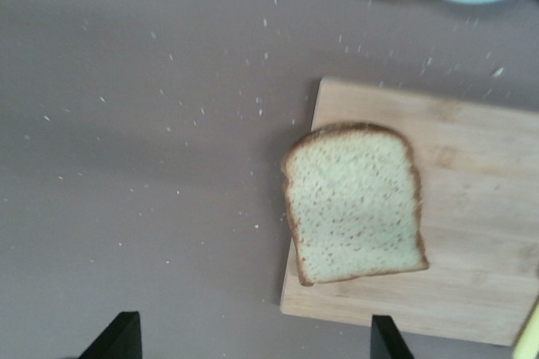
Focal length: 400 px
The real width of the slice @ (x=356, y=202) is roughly 4 inches.
